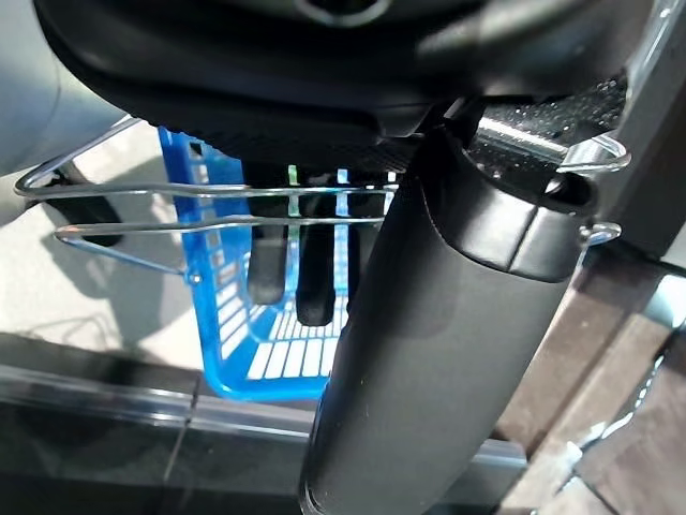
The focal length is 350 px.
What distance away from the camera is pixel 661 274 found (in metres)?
0.717

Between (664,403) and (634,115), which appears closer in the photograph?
(634,115)

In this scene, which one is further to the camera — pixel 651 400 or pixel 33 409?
pixel 651 400

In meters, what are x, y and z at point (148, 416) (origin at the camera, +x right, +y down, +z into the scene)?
(-0.323, 0.260, 0.552)

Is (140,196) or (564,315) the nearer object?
(140,196)

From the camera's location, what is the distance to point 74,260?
1.910 feet

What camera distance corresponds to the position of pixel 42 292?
1.920 feet

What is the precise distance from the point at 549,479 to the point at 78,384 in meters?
1.040

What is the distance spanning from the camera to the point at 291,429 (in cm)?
63.3

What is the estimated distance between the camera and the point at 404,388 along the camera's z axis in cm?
7.3

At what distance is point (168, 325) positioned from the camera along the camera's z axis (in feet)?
2.150

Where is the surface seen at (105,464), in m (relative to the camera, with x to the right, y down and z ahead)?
(-0.395, 0.338, 0.555)

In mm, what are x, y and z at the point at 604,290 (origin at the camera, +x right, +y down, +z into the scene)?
(587, 86, 806)

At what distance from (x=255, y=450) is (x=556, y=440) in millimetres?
691

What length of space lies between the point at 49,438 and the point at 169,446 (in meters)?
0.168

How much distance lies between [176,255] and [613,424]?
1.065m

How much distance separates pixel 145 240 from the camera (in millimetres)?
600

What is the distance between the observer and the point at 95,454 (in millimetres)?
545

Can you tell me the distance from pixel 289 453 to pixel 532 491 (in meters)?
0.651

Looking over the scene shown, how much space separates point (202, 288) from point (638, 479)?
1011 millimetres

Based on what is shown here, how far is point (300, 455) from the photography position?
650mm
